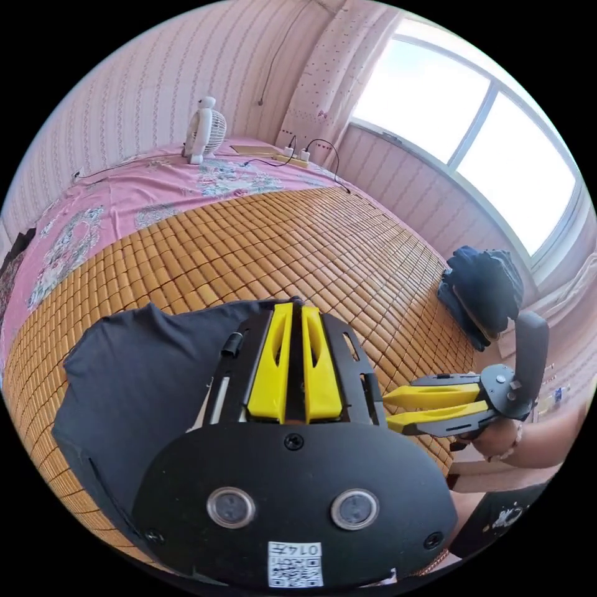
Is the spot at pixel (185, 260) nearer to the camera than the spot at pixel (444, 254), or the other way round?
Answer:
spot at pixel (185, 260)
The spot at pixel (336, 298) nearer to the lens than the spot at pixel (175, 426)? True or false?
Answer:
false
camera distance: the spot at pixel (201, 382) less than the spot at pixel (206, 180)? True or false?
Answer:
true
